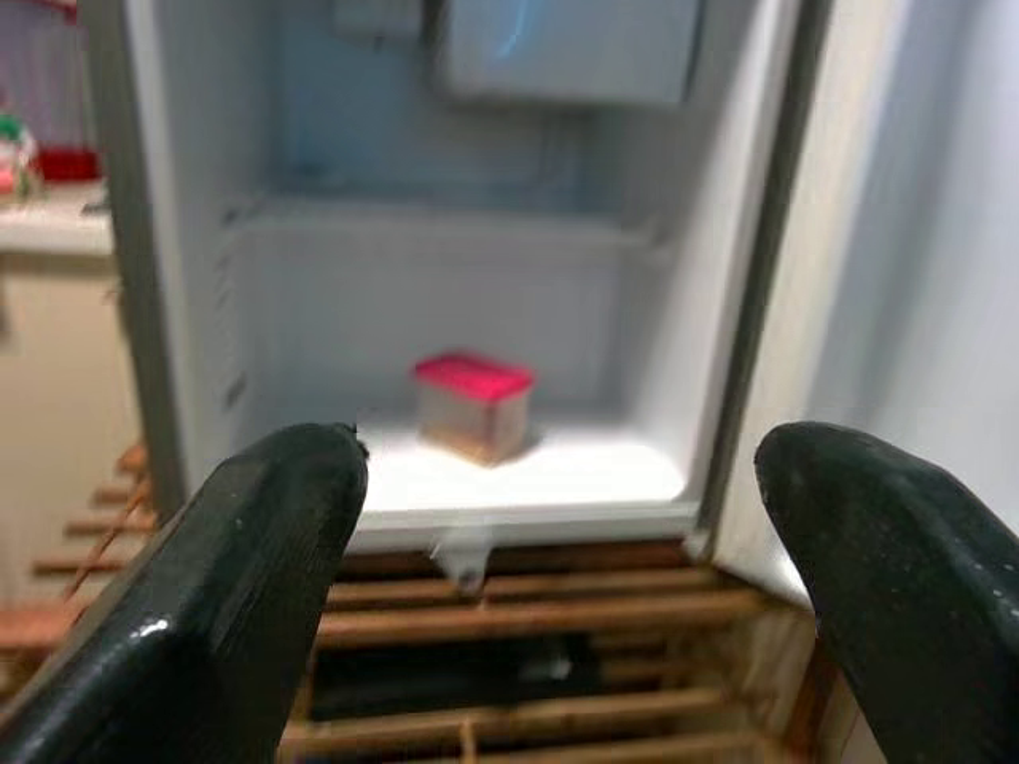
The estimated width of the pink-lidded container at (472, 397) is 87 mm.
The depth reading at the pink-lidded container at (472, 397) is 494 mm.
